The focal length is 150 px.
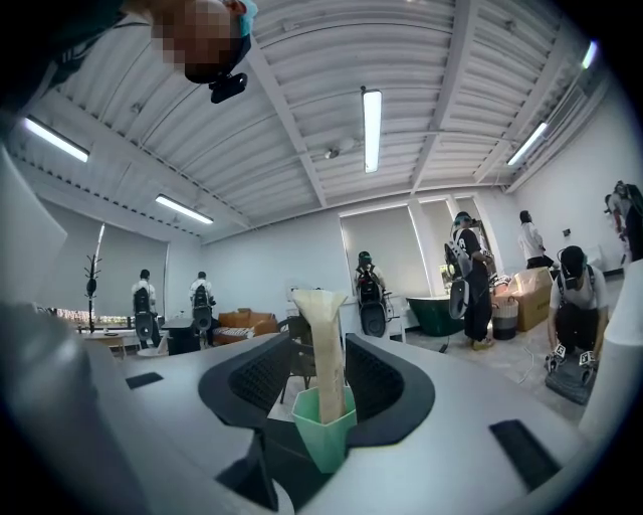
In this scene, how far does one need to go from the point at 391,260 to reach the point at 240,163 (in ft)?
10.037

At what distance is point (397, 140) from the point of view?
1721 millimetres

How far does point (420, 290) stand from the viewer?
255.3 centimetres

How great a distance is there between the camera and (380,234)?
2.945 meters

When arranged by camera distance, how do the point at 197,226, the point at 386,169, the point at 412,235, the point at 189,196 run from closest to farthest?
1. the point at 189,196
2. the point at 386,169
3. the point at 412,235
4. the point at 197,226

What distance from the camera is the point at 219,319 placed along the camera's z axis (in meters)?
3.004

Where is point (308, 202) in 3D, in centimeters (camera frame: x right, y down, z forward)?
(-20.5, -120.8, 311.8)

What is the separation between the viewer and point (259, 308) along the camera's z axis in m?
3.064

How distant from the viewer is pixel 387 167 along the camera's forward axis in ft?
7.517

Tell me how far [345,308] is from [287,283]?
1.330m

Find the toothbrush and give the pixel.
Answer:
[324,338]

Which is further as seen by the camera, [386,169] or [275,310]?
[275,310]

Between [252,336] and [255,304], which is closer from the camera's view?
[252,336]

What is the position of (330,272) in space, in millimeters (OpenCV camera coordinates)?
(224, 248, 2946)

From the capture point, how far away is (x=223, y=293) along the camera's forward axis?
3.346 m

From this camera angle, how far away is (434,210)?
8.967ft

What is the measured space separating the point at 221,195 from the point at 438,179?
4.366 meters

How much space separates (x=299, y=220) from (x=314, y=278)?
1.322 metres
